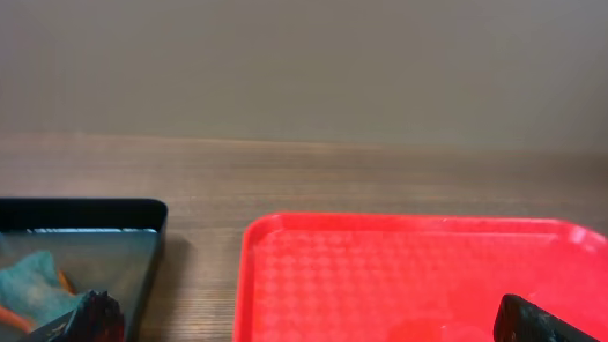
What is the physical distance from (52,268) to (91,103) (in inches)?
14.20

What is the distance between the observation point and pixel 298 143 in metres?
0.622

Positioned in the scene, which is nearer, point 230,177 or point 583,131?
point 230,177

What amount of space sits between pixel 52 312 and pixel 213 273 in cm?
12.6

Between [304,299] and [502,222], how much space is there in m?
0.264

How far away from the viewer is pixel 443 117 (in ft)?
2.079

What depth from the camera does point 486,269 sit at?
374 millimetres

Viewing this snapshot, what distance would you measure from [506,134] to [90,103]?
2.262ft

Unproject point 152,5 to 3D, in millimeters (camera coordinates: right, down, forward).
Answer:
(-206, -225, 516)

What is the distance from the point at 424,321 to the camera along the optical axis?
0.309 meters

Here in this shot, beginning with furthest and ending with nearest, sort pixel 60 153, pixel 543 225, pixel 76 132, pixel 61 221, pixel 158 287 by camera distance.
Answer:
pixel 76 132 > pixel 60 153 > pixel 543 225 > pixel 61 221 > pixel 158 287

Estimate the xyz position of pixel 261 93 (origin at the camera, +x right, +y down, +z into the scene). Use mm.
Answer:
(-65, -120, 587)

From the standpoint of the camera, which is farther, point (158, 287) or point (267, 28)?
point (267, 28)

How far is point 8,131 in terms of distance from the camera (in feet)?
1.899

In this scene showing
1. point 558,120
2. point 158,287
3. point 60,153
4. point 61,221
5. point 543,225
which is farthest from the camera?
point 558,120

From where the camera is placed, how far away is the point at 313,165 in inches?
21.93

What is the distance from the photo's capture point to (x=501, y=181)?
1.850 feet

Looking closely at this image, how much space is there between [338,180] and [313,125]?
0.135 meters

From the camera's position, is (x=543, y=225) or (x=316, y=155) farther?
(x=316, y=155)

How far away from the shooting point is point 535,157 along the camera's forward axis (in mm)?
661

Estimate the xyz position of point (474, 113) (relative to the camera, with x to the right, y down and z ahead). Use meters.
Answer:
(0.290, -0.097, 0.635)

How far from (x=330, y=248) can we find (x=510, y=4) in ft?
1.518

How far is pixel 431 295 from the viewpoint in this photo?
0.337 metres
